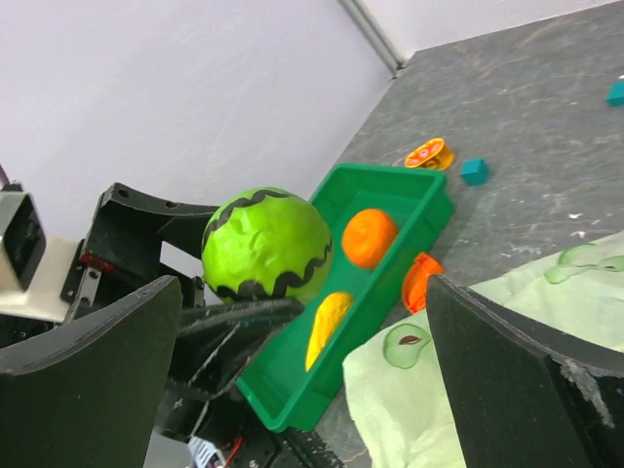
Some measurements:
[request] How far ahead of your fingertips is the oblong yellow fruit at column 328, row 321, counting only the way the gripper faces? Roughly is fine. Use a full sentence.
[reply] Measured along the approach axis, the fingertips are short of the oblong yellow fruit at column 328, row 321 by 17 centimeters.
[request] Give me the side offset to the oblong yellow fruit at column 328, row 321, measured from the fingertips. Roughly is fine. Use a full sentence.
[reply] Relative to the jaws, the side-to-side position of the oblong yellow fruit at column 328, row 321 is 3 centimeters to the right.
